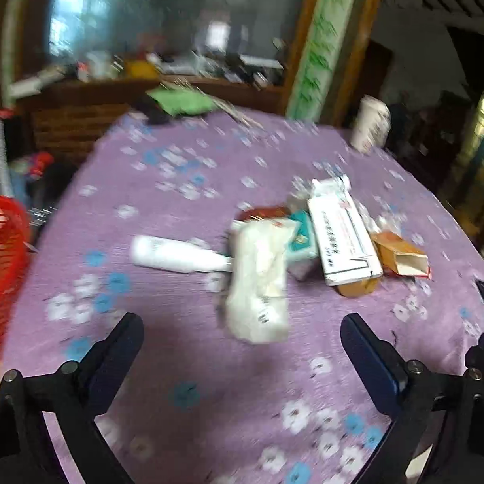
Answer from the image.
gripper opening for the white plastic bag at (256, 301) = 0.04 m
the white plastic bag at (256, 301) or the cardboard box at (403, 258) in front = the white plastic bag
